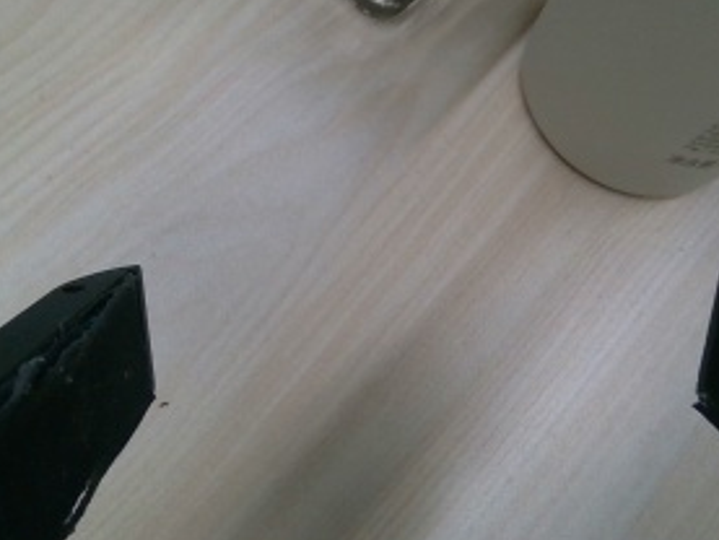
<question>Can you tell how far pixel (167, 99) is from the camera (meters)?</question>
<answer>0.174 meters.</answer>
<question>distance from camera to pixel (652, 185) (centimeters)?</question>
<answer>16.7 centimeters.</answer>
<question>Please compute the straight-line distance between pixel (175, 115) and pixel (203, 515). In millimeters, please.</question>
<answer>115 millimeters.</answer>
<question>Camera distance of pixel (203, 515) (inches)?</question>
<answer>5.7 inches.</answer>
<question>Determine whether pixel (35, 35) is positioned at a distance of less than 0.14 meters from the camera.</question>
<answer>No.</answer>
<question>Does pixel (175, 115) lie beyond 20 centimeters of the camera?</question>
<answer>No.</answer>
